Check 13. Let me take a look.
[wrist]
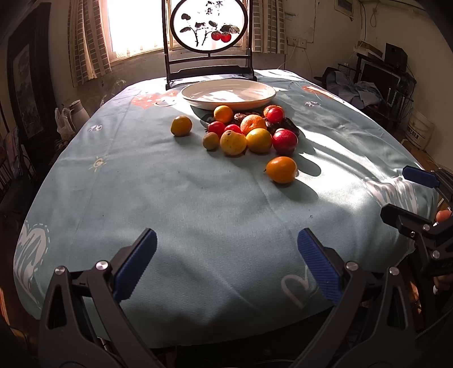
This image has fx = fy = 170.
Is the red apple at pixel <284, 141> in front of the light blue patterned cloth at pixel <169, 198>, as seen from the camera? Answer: no
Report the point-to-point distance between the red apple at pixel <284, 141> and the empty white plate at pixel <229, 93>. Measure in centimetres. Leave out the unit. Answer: 30.9
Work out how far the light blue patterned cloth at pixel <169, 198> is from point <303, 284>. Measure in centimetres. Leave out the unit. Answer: 17.1
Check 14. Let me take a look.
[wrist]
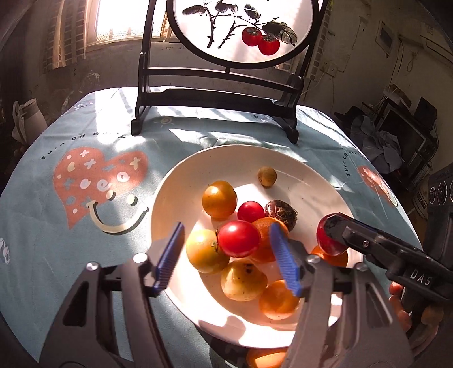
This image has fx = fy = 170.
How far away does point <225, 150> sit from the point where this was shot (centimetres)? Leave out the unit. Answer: 24.4
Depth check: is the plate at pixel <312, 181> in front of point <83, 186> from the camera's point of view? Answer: no
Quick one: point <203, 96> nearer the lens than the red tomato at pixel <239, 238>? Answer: no
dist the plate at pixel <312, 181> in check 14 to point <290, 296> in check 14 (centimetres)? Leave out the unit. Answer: 18.6
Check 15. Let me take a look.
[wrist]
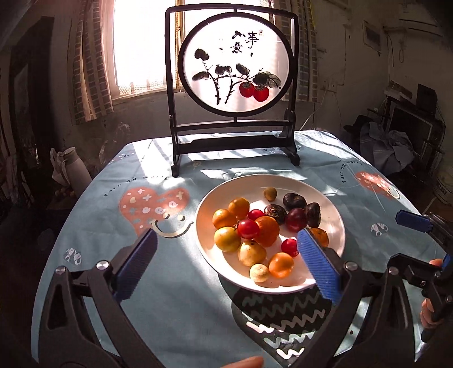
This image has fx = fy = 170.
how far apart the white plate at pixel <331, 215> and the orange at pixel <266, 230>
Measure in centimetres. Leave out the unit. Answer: 14.2
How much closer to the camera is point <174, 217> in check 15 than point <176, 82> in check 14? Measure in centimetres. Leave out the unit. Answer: 48.9
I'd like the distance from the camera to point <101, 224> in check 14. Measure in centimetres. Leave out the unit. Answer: 15.2
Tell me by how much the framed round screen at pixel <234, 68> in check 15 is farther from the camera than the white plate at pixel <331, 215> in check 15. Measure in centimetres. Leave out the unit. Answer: 10.2
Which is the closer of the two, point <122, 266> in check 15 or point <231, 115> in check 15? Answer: point <122, 266> in check 15
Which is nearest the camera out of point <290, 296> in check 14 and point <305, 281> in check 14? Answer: point <305, 281> in check 14
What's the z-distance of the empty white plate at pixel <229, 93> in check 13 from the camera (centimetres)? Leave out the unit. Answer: 46.8
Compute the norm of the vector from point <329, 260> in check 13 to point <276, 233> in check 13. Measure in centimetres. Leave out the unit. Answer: 8.3
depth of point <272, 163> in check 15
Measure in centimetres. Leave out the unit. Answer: 47.0
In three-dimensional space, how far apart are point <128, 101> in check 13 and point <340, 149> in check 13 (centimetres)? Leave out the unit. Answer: 59.2
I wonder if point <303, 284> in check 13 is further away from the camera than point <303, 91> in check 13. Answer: no
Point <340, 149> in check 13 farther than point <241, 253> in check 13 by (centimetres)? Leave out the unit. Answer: 12.9
